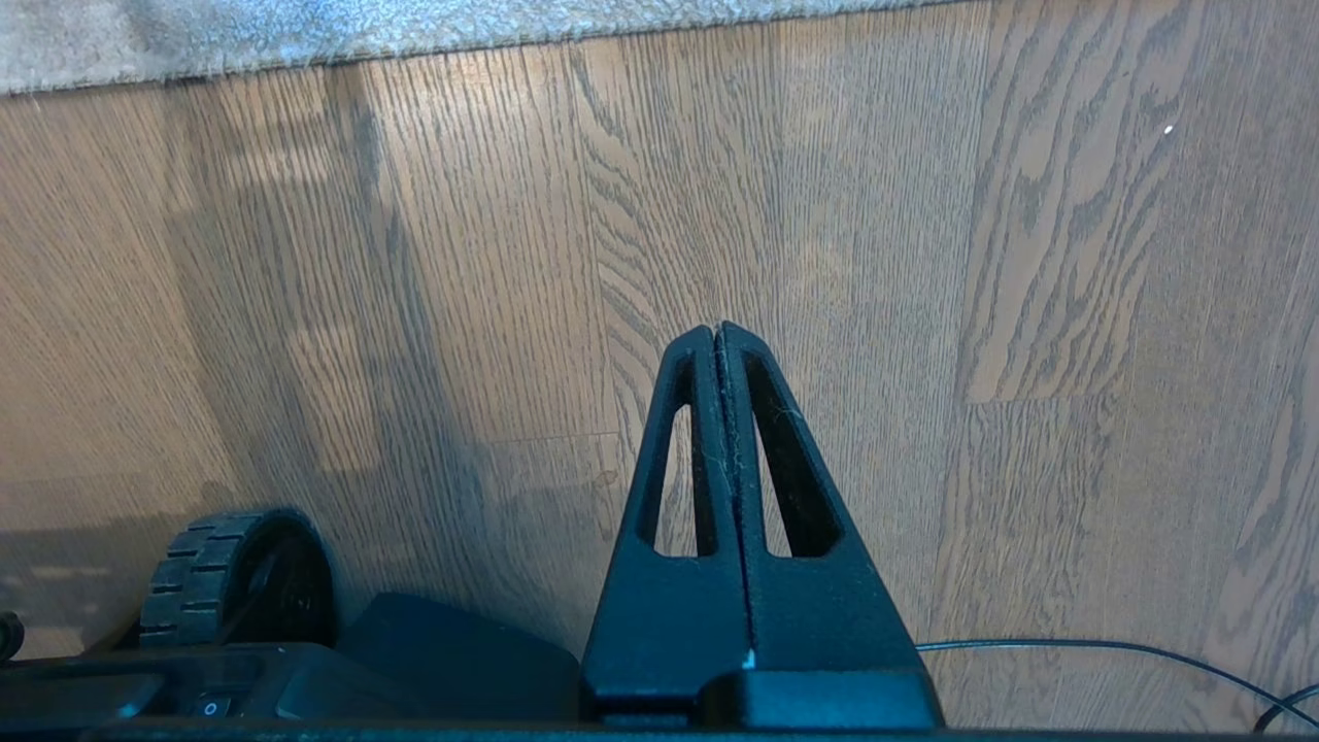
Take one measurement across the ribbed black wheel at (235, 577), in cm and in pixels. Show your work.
Real size ≈ 12.4 cm
Edge pixels: (151, 579), (330, 576)
Size in pixels = √((330 - 151)² + (579 - 576)²) = 179 px
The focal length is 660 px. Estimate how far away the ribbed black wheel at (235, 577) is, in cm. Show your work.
Distance from the camera = focal length × real size / size in pixels = 660 × 12.4 / 179 = 45.7 cm
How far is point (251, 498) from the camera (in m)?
0.53
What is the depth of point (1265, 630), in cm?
58.2
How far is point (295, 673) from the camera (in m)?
0.35
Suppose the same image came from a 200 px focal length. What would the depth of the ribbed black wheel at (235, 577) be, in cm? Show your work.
Distance from the camera = focal length × real size / size in pixels = 200 × 12.4 / 179 = 13.9 cm
